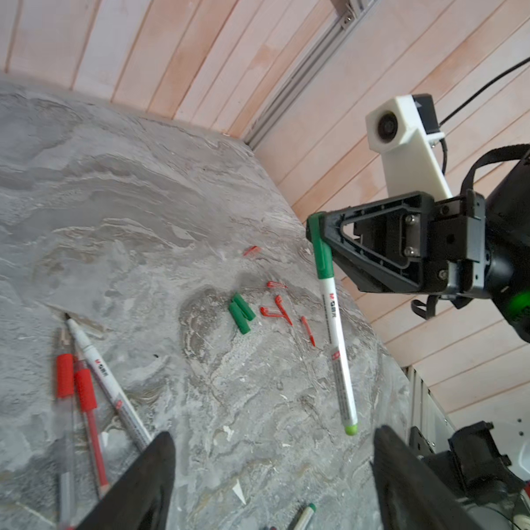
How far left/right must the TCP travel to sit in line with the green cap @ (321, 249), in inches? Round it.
Right by 1 in.

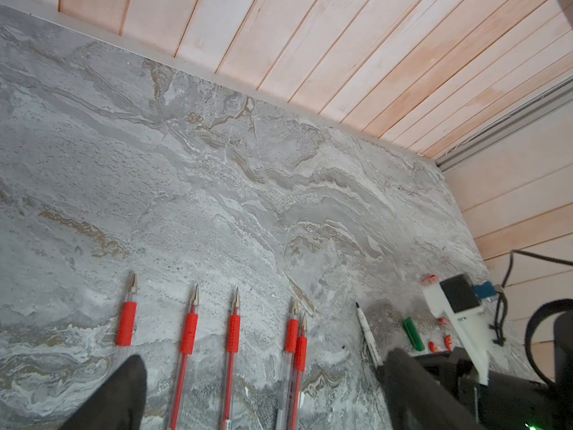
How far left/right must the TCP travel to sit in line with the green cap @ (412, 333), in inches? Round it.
Right by 8 in.

